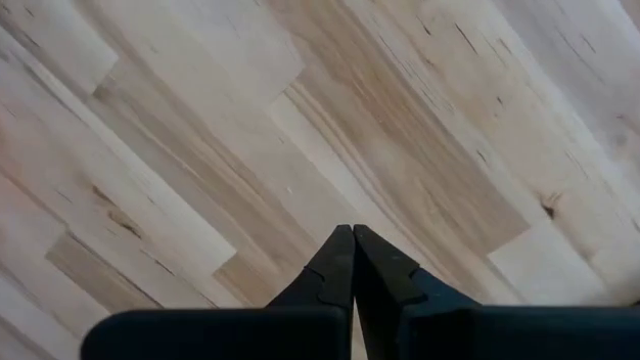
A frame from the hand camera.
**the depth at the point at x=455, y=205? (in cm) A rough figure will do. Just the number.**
21

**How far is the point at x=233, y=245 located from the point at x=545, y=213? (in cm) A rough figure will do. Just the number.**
21

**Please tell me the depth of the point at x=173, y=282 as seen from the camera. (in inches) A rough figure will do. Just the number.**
10

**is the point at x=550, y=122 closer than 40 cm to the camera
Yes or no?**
yes

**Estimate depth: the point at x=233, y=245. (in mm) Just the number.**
243

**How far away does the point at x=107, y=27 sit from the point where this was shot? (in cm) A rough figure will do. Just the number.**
21

